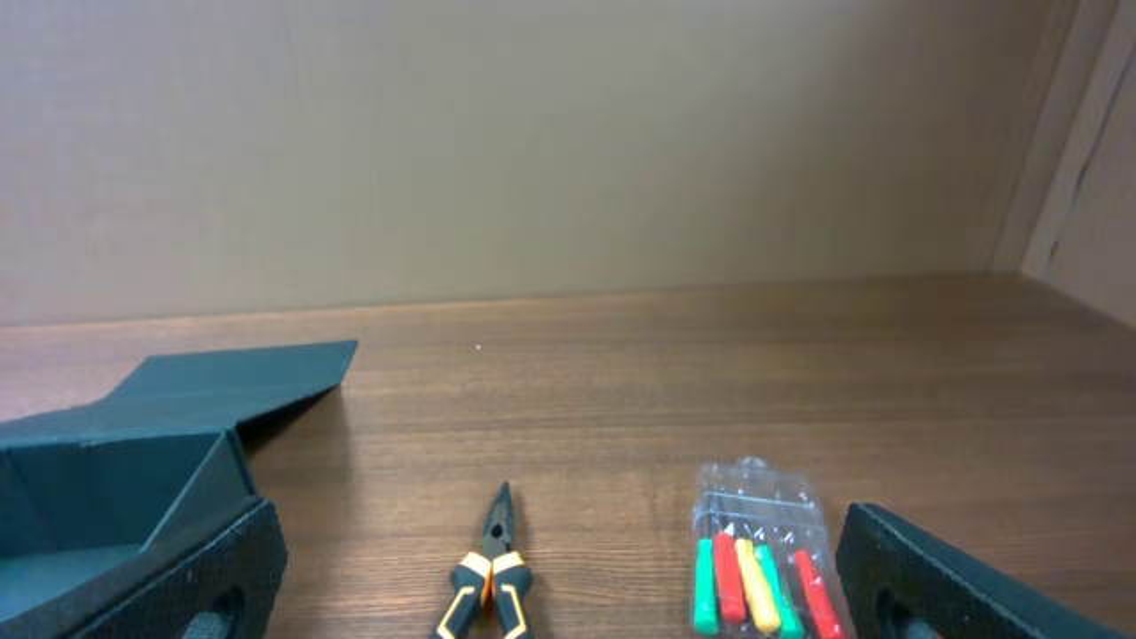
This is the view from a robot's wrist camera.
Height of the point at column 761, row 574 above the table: 0.8 in
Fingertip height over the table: 7.6 in
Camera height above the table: 10.5 in
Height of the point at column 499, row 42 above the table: 10.1 in
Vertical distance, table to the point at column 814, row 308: 0.0 in
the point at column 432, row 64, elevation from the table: 9.4 in
